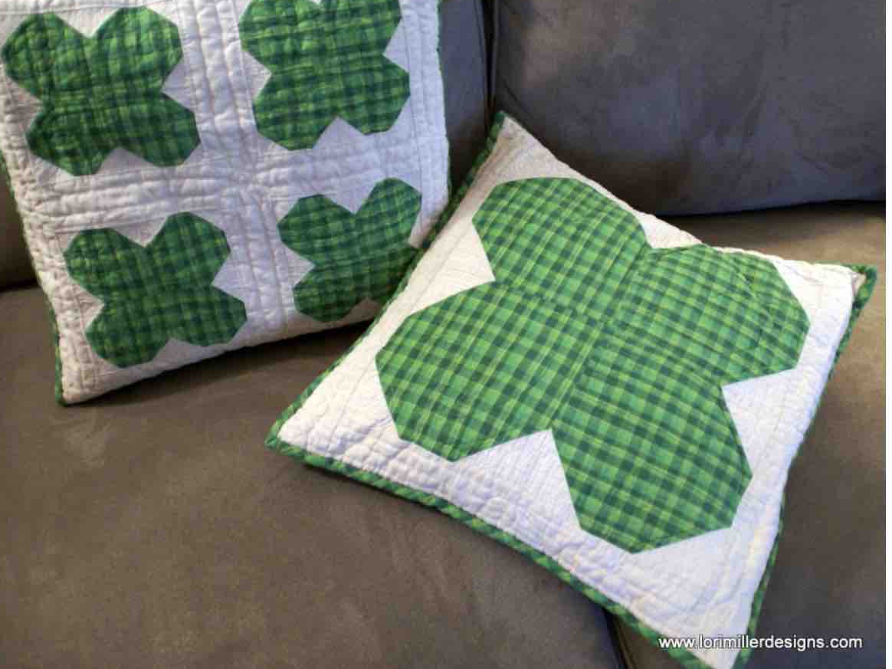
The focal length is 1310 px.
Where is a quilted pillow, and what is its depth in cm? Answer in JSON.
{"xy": [213, 122], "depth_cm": 106.7}
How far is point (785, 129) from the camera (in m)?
1.282
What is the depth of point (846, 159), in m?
1.311
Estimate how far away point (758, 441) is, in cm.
102.3
